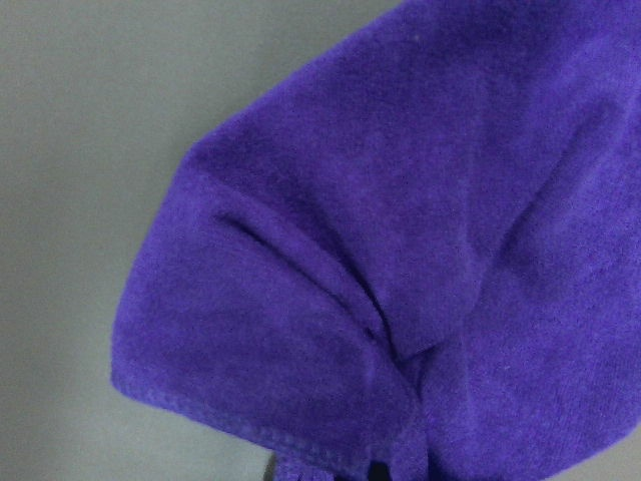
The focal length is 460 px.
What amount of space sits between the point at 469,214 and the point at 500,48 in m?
0.049

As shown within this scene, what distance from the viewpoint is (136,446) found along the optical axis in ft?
0.559

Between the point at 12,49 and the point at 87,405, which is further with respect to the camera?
the point at 87,405

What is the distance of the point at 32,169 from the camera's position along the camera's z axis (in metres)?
0.140

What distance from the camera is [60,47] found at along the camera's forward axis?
131 millimetres

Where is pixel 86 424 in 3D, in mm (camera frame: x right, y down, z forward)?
(-84, 67, 166)

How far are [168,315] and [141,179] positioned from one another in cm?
4.2

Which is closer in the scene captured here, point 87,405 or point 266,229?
point 266,229

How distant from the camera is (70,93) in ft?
0.441

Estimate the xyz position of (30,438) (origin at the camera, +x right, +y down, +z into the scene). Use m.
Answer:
(-0.105, 0.072, 0.166)

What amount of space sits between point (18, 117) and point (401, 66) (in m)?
0.112

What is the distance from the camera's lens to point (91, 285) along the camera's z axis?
5.96 inches

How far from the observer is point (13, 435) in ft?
0.541

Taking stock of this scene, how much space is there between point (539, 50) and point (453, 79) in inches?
1.02

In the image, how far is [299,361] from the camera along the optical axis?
136mm

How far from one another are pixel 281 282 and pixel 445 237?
52mm

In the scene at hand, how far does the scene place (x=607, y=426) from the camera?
0.500ft

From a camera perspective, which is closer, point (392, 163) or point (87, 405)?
point (392, 163)

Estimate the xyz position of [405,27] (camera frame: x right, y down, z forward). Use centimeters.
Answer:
(2.3, -5.9, 13.0)

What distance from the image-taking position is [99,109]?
136mm

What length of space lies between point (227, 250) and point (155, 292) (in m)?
0.026
